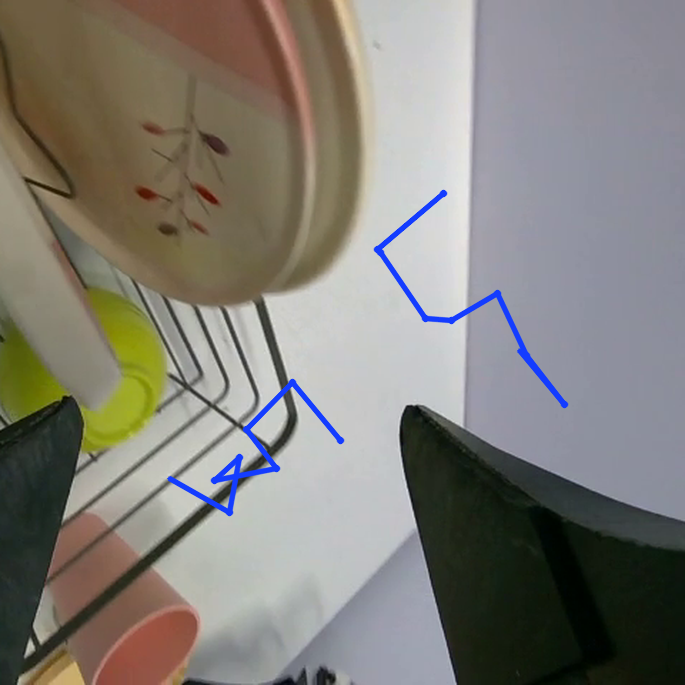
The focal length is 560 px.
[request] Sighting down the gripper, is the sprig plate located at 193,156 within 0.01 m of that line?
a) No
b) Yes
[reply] a)
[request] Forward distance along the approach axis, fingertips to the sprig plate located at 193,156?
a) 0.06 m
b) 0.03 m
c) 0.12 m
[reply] c)
